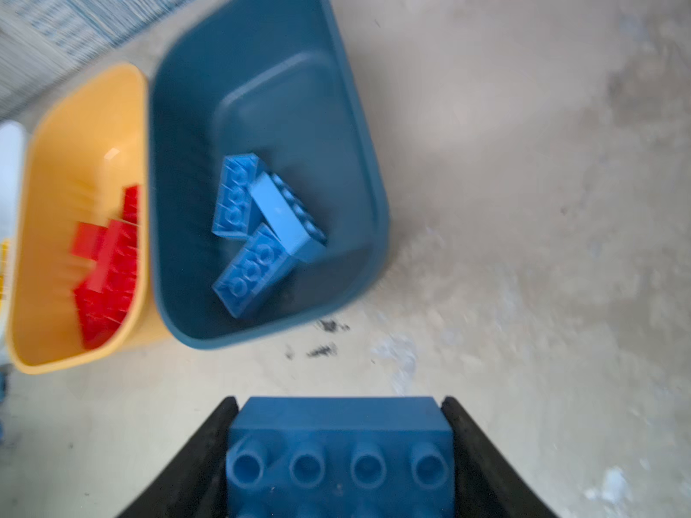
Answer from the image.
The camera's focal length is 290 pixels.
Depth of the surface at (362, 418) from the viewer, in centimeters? 7.7
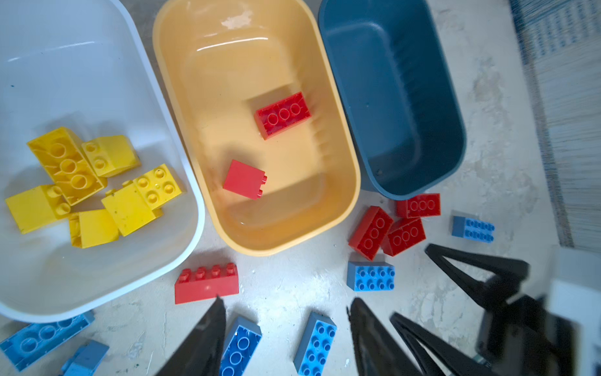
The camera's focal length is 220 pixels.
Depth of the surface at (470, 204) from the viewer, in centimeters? 39.3
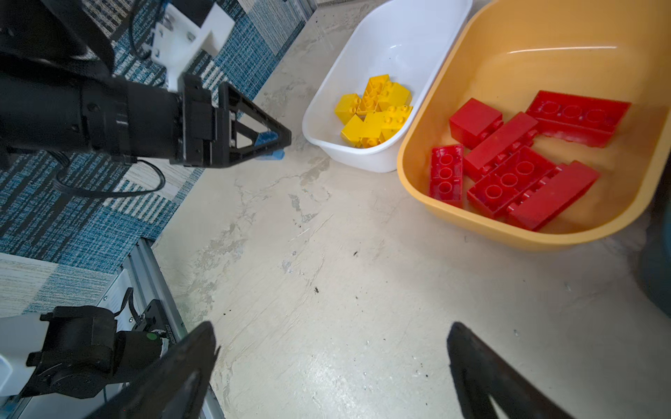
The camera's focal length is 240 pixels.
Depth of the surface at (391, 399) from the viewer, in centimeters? 21.5
